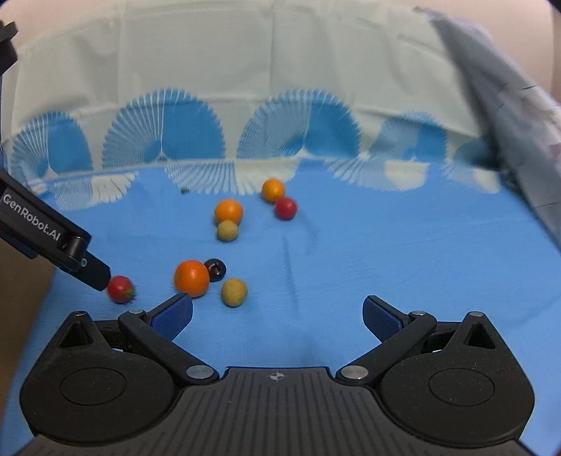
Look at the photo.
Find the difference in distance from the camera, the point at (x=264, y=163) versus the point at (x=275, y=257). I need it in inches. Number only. 7.5
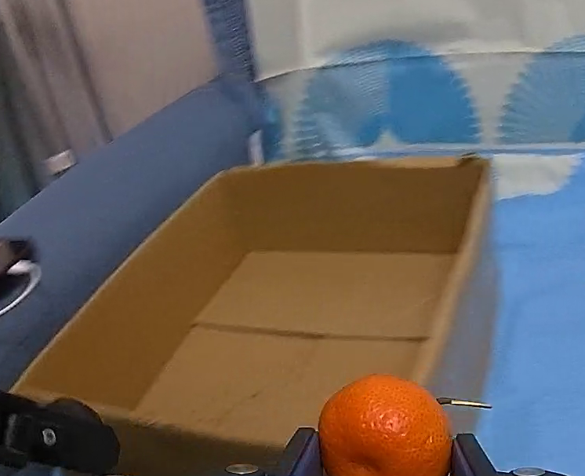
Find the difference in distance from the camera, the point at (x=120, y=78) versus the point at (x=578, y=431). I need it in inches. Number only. 33.3
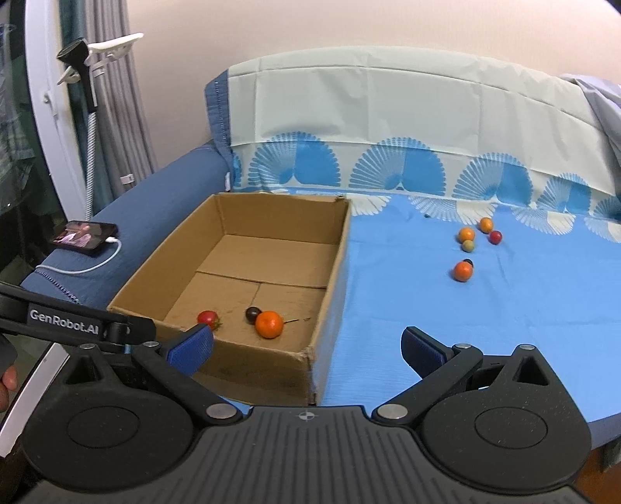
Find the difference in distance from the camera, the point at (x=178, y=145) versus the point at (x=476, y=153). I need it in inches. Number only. 14.0
